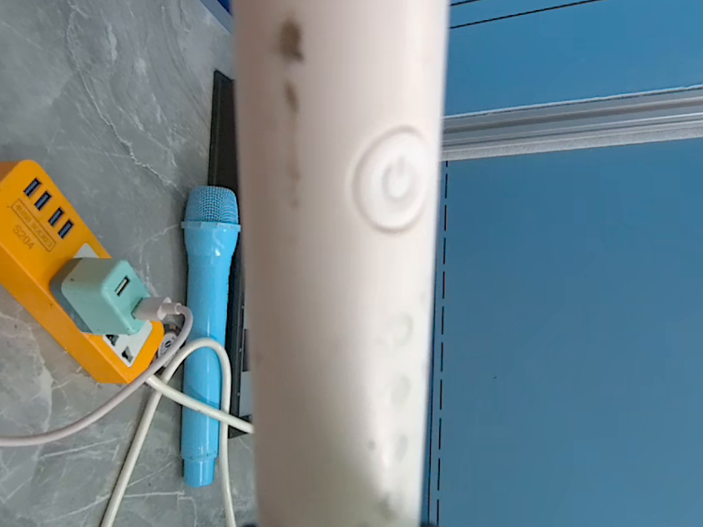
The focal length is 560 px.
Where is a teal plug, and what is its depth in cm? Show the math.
Pixel: (100, 288)
Endpoints: (53, 292), (145, 299)
Span in pixels = sqrt((145 - 53)^2 + (299 - 292)^2) = 92 px
Physical span: about 5.1 cm
Depth = focal length * physical span / span in pixels = 560 * 5.1 / 92 = 31.0 cm
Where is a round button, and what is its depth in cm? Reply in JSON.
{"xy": [395, 166], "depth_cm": 5.9}
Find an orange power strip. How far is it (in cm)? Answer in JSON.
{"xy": [11, 218], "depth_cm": 31.2}
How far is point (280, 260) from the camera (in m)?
0.06
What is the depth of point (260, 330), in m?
0.07
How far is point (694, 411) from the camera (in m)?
0.61
